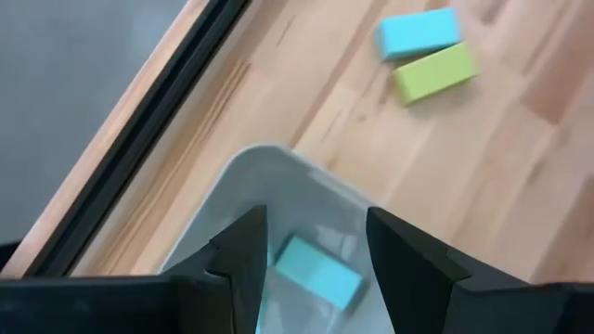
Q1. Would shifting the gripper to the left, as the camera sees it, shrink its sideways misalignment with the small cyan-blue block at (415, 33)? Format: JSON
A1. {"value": "no"}

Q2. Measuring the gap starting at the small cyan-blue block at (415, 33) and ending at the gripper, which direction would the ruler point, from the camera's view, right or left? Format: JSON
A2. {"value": "left"}

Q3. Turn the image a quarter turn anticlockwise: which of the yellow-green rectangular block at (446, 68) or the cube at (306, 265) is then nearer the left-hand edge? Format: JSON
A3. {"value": "the yellow-green rectangular block"}

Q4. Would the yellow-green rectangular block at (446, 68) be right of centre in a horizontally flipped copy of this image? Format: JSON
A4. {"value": "no"}

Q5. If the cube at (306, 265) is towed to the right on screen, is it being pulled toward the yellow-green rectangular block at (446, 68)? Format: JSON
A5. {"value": "yes"}

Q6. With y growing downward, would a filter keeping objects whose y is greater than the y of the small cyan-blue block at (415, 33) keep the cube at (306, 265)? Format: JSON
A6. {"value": "yes"}

